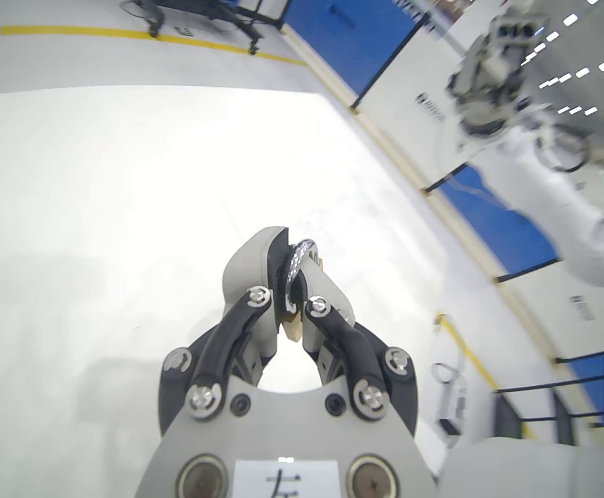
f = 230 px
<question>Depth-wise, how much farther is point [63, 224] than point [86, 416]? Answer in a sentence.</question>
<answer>My estimate is 40 mm.</answer>
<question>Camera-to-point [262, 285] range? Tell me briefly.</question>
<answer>102 mm or so.</answer>
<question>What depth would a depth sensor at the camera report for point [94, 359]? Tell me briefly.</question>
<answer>Estimated at 158 mm.</answer>
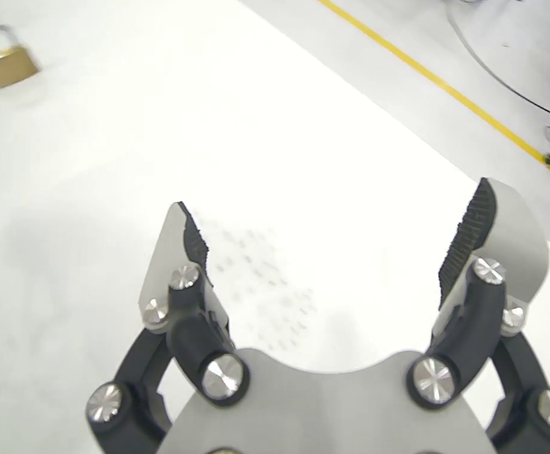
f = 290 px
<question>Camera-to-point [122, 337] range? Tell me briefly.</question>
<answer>235 mm or so.</answer>
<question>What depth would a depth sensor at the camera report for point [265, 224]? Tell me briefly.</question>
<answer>Estimated at 281 mm.</answer>
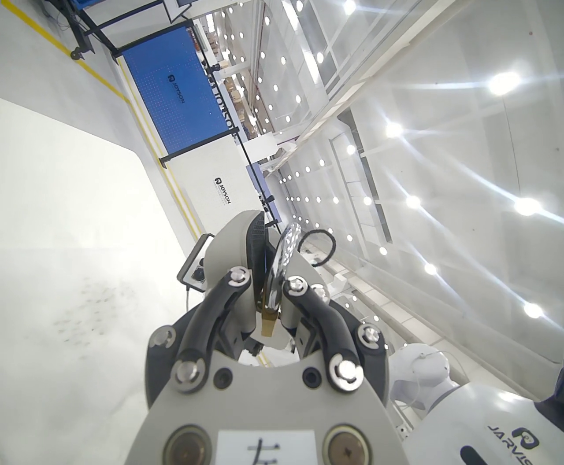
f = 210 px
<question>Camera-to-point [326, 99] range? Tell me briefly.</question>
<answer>6368 mm or so.</answer>
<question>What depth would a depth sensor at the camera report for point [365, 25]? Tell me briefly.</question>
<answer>Estimated at 4604 mm.</answer>
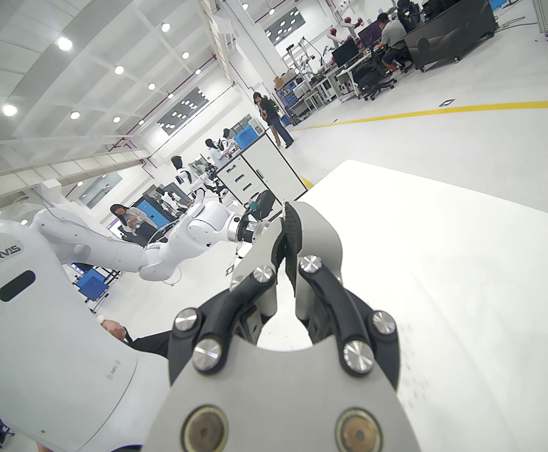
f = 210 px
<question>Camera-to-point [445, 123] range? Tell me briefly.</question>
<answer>1809 mm or so.</answer>
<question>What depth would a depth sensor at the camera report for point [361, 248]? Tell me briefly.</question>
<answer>Estimated at 428 mm.</answer>
